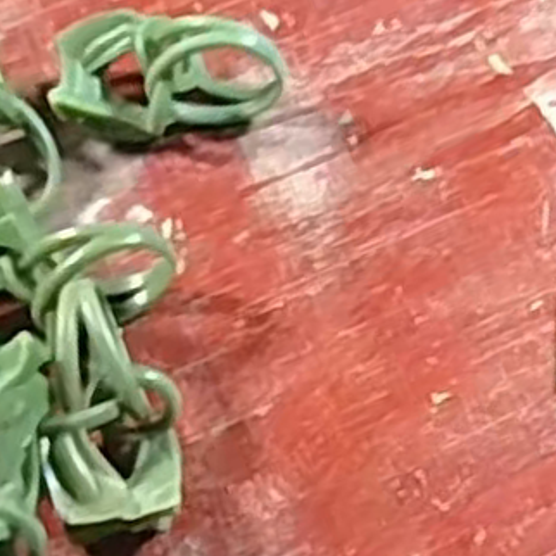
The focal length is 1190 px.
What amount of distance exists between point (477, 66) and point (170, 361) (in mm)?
94

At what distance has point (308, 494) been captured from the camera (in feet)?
0.694

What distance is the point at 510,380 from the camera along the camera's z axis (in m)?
0.220

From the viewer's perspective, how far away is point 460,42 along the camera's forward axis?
263mm

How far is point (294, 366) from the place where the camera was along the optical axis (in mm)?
225

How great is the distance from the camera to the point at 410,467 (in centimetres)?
21.3

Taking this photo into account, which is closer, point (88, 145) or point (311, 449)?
point (311, 449)

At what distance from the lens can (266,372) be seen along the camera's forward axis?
22.5 cm

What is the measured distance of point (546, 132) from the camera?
249 millimetres

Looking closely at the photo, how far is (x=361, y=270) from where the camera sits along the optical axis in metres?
0.235

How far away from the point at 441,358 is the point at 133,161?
79 mm

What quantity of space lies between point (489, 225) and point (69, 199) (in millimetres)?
86

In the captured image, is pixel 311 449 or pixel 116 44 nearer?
pixel 311 449

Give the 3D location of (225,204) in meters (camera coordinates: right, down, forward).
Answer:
(-0.011, -0.015, 0.246)

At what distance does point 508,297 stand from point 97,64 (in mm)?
97

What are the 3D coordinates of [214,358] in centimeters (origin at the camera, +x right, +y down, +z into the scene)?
(-1.2, 1.5, 22.8)

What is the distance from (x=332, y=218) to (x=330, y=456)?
52 mm

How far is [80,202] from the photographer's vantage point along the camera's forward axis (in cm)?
24.9

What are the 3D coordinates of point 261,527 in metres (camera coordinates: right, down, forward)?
(-0.003, 0.044, 0.209)

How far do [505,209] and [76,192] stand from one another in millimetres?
88
